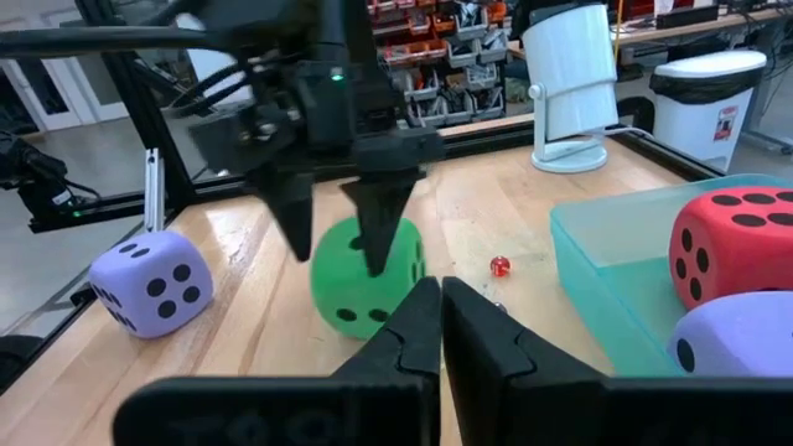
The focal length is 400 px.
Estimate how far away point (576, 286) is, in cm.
32.0
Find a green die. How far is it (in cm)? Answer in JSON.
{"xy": [356, 297], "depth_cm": 31.2}
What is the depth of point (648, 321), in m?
0.306
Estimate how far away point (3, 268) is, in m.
2.450
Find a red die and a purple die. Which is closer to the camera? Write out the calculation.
Red die: pixel (731, 243), depth ~ 24.5 cm
Purple die: pixel (150, 278), depth ~ 36.3 cm
Depths: 24.5 < 36.3
Closer: red die
